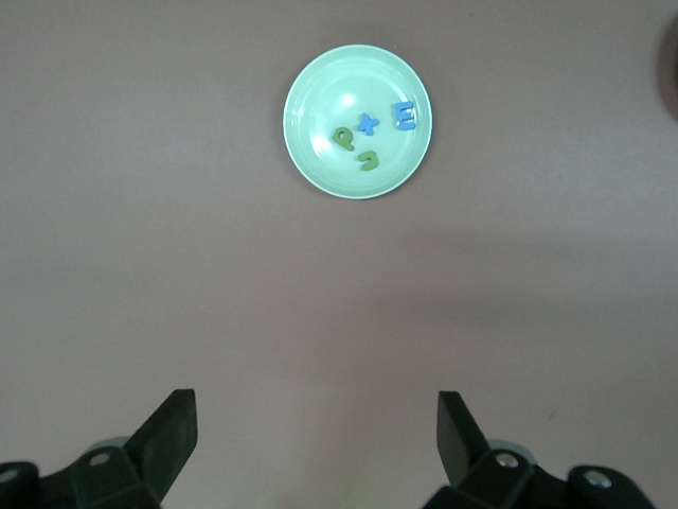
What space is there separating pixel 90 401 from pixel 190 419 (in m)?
0.636

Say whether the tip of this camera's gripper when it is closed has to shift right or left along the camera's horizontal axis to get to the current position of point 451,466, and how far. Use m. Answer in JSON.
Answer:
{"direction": "right", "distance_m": 0.045}

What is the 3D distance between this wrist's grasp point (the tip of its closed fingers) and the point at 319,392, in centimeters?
50.1

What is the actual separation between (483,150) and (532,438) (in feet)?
1.498

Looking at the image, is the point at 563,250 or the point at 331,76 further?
the point at 563,250

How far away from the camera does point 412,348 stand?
24.69 inches

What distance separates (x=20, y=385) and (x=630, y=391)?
3.155ft

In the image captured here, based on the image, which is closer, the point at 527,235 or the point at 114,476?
the point at 114,476

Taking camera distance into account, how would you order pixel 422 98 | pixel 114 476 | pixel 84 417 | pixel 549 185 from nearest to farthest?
pixel 114 476 < pixel 422 98 < pixel 549 185 < pixel 84 417

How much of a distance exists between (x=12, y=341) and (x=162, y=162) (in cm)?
37.5

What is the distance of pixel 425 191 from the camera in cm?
58.7

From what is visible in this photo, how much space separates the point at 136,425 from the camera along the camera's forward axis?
0.657 m

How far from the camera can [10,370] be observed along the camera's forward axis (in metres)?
0.645

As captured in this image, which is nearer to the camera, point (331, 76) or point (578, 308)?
point (331, 76)

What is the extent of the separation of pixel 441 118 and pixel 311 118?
180 millimetres

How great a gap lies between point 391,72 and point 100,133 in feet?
1.375

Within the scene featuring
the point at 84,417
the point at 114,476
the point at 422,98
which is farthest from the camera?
the point at 84,417

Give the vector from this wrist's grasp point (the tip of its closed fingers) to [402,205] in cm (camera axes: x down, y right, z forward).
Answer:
(-14.0, 9.6, 42.7)

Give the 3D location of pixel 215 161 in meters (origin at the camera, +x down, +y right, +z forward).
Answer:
(-0.139, -0.181, 0.586)

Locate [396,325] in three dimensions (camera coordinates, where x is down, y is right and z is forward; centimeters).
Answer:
(10.0, 8.2, 62.1)

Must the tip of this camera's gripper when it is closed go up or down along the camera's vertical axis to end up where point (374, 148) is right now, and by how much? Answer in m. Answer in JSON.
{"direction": "up", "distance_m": 0.216}

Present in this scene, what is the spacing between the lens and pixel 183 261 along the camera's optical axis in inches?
24.05

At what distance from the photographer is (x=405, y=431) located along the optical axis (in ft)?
2.134

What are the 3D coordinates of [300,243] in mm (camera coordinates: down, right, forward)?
(-23, -62, 603)

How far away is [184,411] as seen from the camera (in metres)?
0.141

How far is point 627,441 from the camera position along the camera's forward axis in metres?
0.647

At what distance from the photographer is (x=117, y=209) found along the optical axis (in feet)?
1.967
